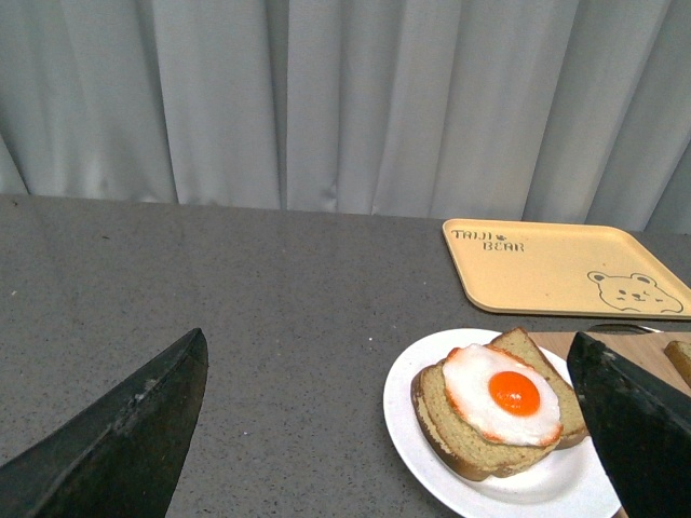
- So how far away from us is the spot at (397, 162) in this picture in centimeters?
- 67.8 centimetres
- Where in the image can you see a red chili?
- This photo doesn't show any red chili.
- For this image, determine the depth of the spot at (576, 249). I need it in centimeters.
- 68.1 centimetres
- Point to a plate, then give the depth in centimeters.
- (431, 468), 33.1 centimetres
